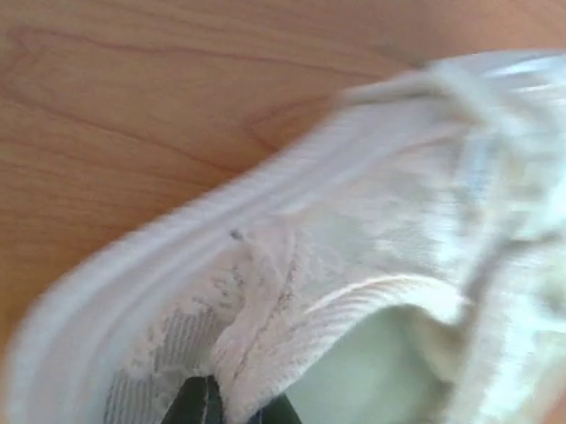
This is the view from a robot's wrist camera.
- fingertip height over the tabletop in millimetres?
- 85 mm
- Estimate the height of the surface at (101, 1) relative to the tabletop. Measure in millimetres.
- 0 mm
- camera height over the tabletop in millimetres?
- 165 mm
